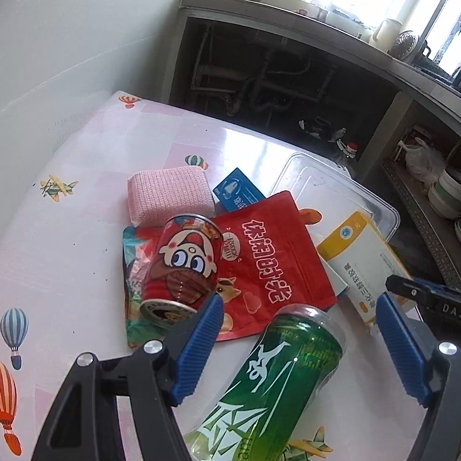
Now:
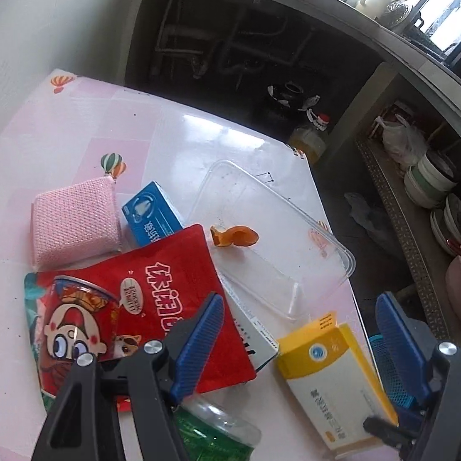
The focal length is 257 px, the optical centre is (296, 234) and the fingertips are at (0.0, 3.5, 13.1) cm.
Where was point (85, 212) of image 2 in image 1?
[185, 185]
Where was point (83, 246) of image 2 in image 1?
[185, 208]
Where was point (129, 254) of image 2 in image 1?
[225, 215]
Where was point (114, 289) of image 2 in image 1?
[221, 234]
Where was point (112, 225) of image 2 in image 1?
[209, 196]
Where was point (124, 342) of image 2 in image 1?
[220, 283]
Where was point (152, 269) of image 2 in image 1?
[248, 224]
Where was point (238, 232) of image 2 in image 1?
[306, 213]
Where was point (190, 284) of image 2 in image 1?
[281, 233]
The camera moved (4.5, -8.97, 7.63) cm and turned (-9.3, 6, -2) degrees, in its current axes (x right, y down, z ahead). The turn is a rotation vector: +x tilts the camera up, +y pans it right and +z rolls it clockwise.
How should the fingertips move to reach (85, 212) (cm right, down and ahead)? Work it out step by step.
Same point in image 1: (185, 185)
Lens distortion: large, but it mostly cancels out here
Without the rotation = (185, 185) rotated by (9.3, -6, 2) degrees = (148, 131)
Shift in y = 131 - 212 = -81 px
Pixels from centre = 131 - 234 = -103 px
Depth = (focal length * move down - pixels from centre * move ahead) / shift = (257 * (-8.97) - (-103) * 7.63) / (-81) = (-2305.29 - (-785.89)) / (-81) = -1519.4 / (-81) = 18.8 cm
Right of the camera: about -20.7 cm
Down from the camera: about -2.1 cm
Offset = (right, down, depth) - fingertips = (-20.7, -2.1, 18.8) - (0.0, 3.5, 13.1) = (-20.7, -5.6, 5.7) cm
Between the fingers? no
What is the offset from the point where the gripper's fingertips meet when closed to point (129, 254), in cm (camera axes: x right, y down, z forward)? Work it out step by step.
Same point in image 1: (225, 215)
Lens distortion: large, but it mostly cancels out here
Without the rotation = (225, 215) rotated by (9.3, -6, 2) degrees = (194, 168)
Shift in y = 168 - 254 = -86 px
Pixels from centre = 168 - 234 = -66 px
Depth = (focal length * move down - pixels from centre * move ahead) / shift = (257 * (-8.97) - (-66) * 7.63) / (-86) = (-2305.29 - (-503.58)) / (-86) = -1801.71 / (-86) = 21.0 cm
Right of the camera: about -16.2 cm
Down from the camera: about 2.0 cm
Offset = (right, down, depth) - fingertips = (-16.2, 2.0, 21.0) - (0.0, 3.5, 13.1) = (-16.2, -1.5, 7.9) cm
Between the fingers? no
